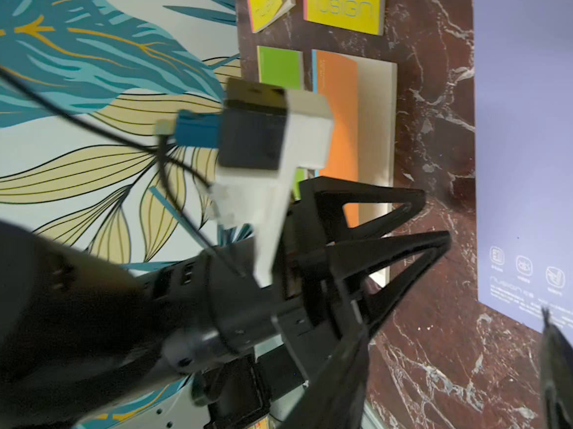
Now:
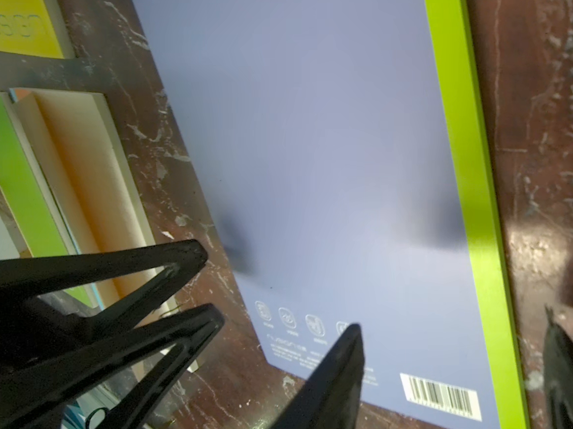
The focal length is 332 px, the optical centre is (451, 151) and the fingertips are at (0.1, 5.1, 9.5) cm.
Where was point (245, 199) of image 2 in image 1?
[514, 168]
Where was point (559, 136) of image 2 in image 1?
out of view
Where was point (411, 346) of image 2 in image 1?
out of view
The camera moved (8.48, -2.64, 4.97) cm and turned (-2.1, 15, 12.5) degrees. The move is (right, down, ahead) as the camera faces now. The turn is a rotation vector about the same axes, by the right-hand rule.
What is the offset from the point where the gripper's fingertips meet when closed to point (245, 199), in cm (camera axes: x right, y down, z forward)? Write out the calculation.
In image 1: (514, 168)
Lens distortion: small
With the camera's turn undone = (514, 168) rotated by (2.1, -15, -12.5) degrees = (428, 151)
Disparity in x = 428 - 245 = 183 px
Pixels from centre = 428 - 451 = -23 px
Depth = (focal length · move right - pixels from centre · move ahead) / disparity = (332 · 8.48 - (-23) · 4.97) / 183 = (2815.36 - (-114.31)) / 183 = 2929.67 / 183 = 16.0 cm
Right of the camera = (x - centre x) · depth / focal length = (245 - 451) · 16.0 / 332 = -9.9 cm
Down from the camera = (y - centre y) · depth / focal length = (199 - 151) · 16.0 / 332 = 2.3 cm
From the fingertips = (right, down, depth) - fingertips = (-9.9, 2.3, 16.0) - (0.1, 5.1, 9.5) = (-10.0, -2.8, 6.5) cm
If I closed now, would that point be between the fingertips? no
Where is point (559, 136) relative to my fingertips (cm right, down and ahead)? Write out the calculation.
In image 1: out of view, so can't triangulate
Estimated depth ≈ 9.1 cm
Right of the camera = (x - centre x) · depth / focal length = (559 - 451) · 9.1 / 332 = 3.0 cm
Down from the camera = (y - centre y) · depth / focal length = (136 - 151) · 9.1 / 332 = -0.4 cm
From the fingertips = (right, down, depth) - fingertips = (3.0, -0.4, 9.1) - (0.1, 5.1, 9.5) = (2.9, -5.5, -0.4) cm
If I closed now, would that point be between the fingertips? no
